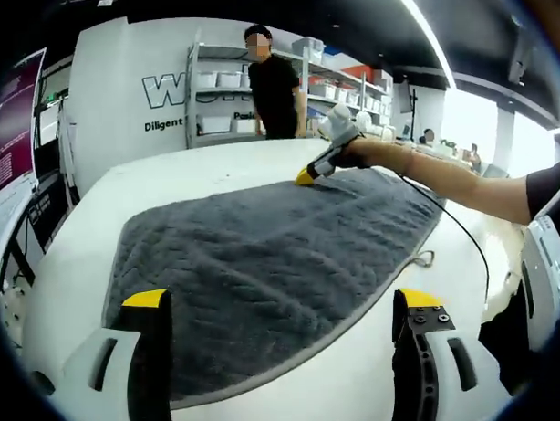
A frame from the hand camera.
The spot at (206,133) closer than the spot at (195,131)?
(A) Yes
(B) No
(B)
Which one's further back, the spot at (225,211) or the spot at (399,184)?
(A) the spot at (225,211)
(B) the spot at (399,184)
(B)
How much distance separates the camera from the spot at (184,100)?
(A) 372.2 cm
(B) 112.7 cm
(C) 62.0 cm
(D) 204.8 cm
(D)
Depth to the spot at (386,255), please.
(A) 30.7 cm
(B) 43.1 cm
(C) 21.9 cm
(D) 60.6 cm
(C)
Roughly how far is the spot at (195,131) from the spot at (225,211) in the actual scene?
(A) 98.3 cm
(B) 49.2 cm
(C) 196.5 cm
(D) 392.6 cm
(C)
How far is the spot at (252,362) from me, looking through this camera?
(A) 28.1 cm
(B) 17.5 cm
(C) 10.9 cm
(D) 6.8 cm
(C)
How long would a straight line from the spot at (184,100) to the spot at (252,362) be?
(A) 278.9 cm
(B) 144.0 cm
(A)
